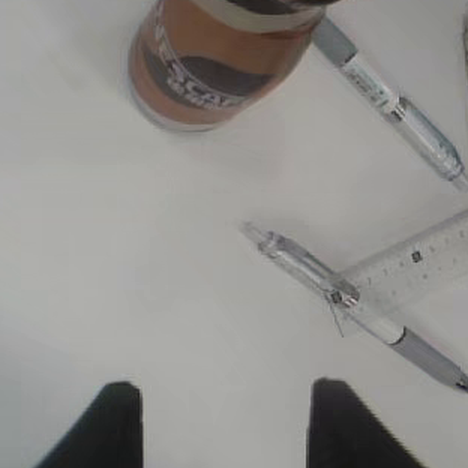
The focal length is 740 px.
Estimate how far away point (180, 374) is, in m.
0.335
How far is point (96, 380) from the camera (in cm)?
32.2
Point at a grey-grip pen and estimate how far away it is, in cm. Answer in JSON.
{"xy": [387, 101], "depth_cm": 37.9}
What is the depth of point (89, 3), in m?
0.338
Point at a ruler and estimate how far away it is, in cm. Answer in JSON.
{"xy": [450, 249], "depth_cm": 39.1}
